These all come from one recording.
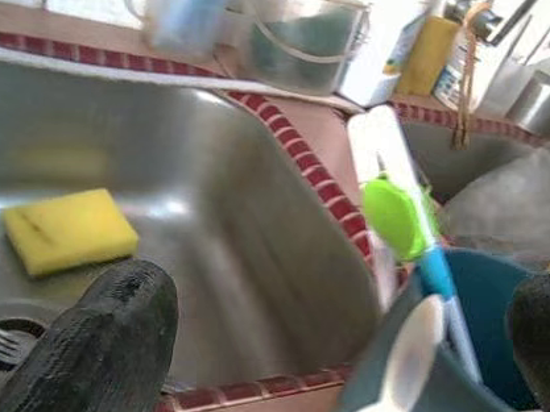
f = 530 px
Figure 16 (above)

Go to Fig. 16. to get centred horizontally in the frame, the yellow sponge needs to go right.
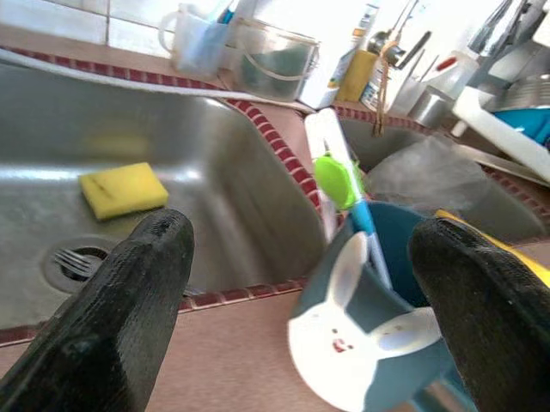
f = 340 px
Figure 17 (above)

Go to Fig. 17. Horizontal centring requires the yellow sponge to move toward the right.
